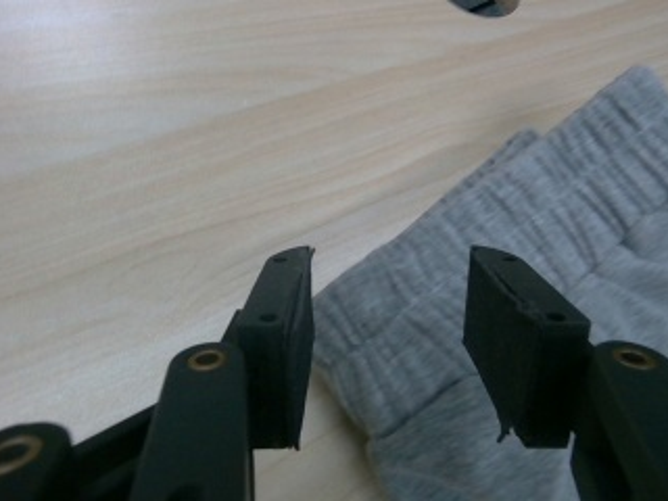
Q1. Give me the range from the camera to the spot at 516,19. Spell it out.
A1. Nine inches

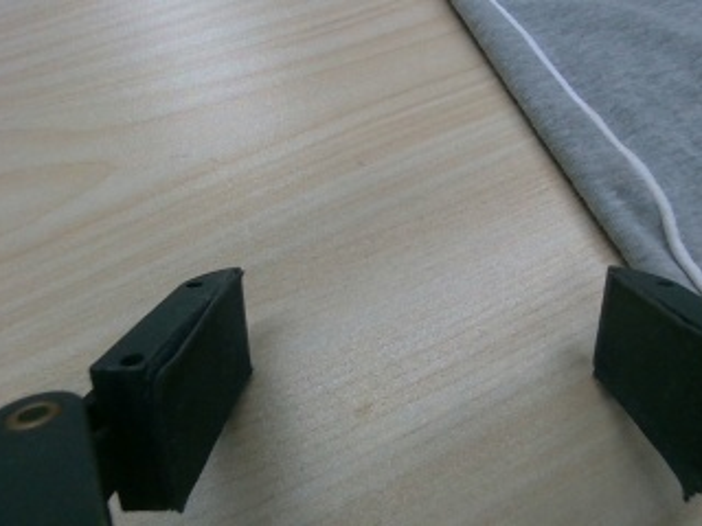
Q2. Give me the range from the camera to the spot at 91,165. Spell it out.
A2. Seven inches

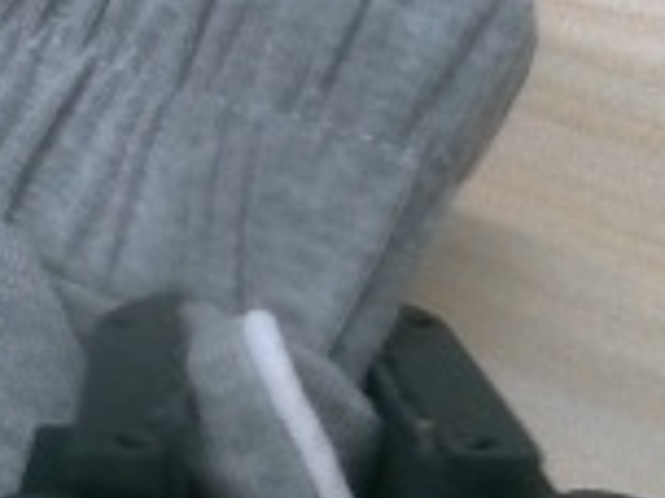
Q3. Give me the range from the camera to the spot at 632,10. Spell it out.
A3. Six inches

